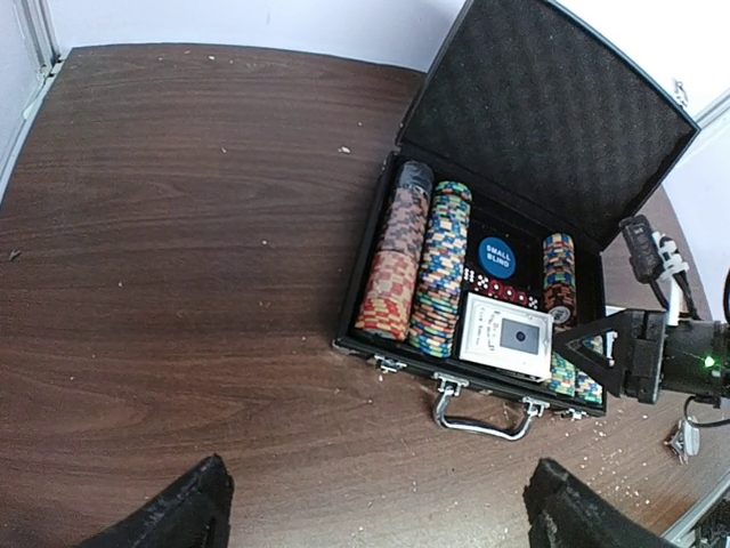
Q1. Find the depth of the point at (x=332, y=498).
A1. Roughly 26.4 centimeters.

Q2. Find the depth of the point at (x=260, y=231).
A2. Roughly 32.6 centimeters.

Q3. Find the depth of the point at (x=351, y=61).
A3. Roughly 45.9 centimeters.

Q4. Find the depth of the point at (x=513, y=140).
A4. Roughly 36.0 centimeters.

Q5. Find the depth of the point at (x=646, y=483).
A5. Roughly 36.9 centimeters.

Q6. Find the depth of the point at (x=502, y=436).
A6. Roughly 32.1 centimeters.

